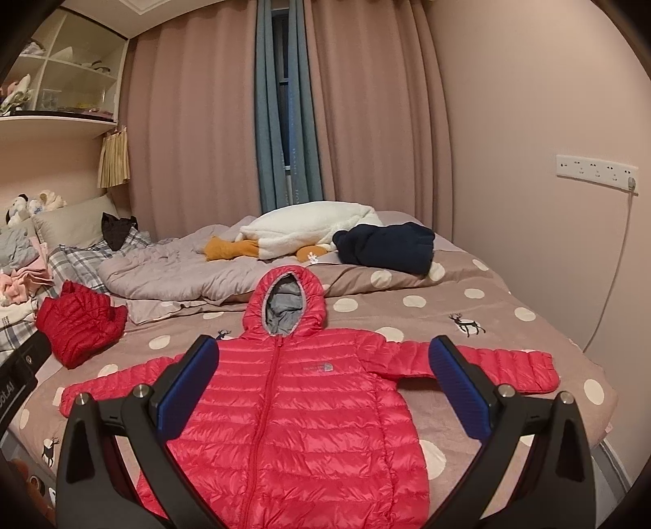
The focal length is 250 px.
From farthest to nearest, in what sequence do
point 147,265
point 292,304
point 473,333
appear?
1. point 147,265
2. point 292,304
3. point 473,333

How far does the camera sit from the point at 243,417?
0.292 m

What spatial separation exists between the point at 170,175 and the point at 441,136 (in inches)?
64.09

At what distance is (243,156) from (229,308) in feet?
3.194

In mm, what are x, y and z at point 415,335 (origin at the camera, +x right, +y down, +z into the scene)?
(177, 140, 467)

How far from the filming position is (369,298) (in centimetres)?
63.3

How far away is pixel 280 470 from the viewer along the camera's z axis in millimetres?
217

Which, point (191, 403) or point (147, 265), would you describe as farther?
point (147, 265)

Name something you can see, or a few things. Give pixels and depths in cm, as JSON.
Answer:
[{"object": "bed", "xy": [505, 301], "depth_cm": 50.7}, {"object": "jacket", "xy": [301, 399], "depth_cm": 32.4}]

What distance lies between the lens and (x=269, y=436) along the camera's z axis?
0.264 meters

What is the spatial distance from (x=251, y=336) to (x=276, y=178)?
3.343 ft

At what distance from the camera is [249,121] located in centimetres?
116.1

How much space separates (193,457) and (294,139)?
53.29 inches

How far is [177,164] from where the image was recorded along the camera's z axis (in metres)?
1.231

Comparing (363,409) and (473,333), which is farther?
(473,333)

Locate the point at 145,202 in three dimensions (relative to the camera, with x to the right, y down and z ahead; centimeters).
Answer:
(-119.6, -41.6, 128.5)

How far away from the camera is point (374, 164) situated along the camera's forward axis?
1257 mm

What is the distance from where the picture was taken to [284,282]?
1.970 ft
